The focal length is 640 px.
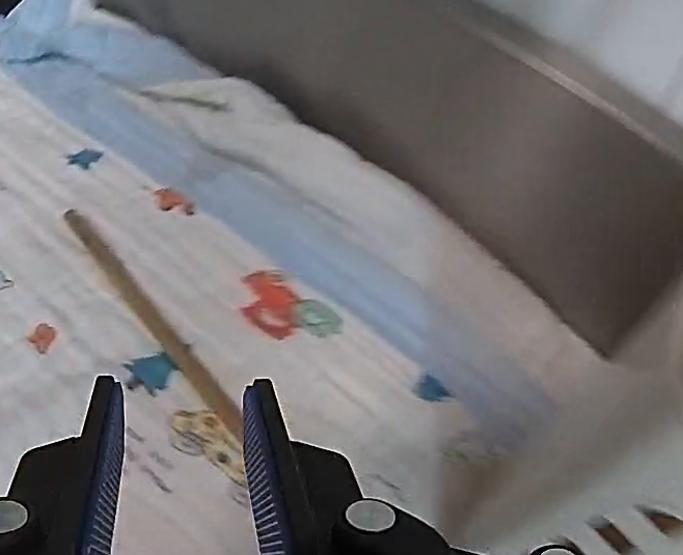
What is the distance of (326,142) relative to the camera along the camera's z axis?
292mm

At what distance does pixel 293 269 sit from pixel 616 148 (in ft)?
0.49

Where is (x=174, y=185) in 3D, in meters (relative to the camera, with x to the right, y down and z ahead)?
(-0.080, -0.045, 0.300)

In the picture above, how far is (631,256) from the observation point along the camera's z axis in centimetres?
24.9

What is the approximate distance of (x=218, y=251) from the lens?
11.11 inches

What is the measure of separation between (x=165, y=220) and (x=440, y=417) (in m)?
0.15

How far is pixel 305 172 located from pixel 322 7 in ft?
0.25

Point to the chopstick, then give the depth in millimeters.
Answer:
[147,306], 257 millimeters

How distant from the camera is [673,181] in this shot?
220 millimetres

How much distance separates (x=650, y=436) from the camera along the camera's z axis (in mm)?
122

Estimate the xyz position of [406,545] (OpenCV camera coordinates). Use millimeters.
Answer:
(10, 35, 79)

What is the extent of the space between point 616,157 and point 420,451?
0.14 metres

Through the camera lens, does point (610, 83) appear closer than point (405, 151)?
Yes

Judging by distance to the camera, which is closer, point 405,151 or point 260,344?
point 260,344

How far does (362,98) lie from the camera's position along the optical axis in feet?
0.95

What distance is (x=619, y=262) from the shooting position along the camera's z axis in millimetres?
254

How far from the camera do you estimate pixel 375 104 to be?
289mm

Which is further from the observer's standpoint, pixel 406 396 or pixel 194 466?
pixel 406 396
